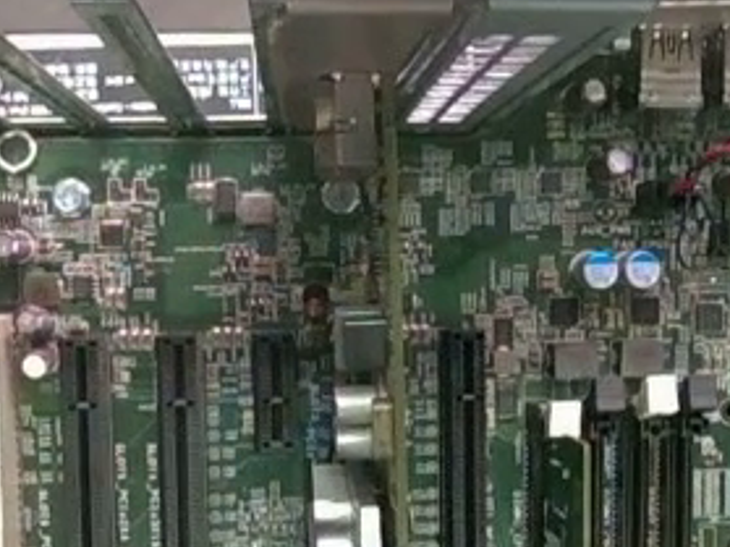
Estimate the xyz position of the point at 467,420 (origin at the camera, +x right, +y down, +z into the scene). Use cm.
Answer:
(2.3, 3.3, 22.7)

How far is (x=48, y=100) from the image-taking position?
191 mm

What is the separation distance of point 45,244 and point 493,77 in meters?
0.110

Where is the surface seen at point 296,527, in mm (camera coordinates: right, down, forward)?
(-15, 57, 227)

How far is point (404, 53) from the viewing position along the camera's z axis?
5.72 inches

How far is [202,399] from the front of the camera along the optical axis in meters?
0.226

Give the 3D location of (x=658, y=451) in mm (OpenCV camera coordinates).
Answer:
(66, 40, 229)

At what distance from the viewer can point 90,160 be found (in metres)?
0.225

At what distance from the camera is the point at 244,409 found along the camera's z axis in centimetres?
22.7

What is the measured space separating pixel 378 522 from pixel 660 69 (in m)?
0.115

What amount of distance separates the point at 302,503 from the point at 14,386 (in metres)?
0.067

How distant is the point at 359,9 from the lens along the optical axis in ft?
0.392

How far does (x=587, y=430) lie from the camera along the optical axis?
0.712 feet

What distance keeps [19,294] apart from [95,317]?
0.056 feet

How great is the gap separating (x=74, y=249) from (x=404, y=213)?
72 mm

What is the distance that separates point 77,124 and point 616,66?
115 millimetres

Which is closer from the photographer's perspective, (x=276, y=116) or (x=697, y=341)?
(x=276, y=116)

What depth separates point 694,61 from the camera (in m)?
0.217

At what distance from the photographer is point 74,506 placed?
0.731 feet
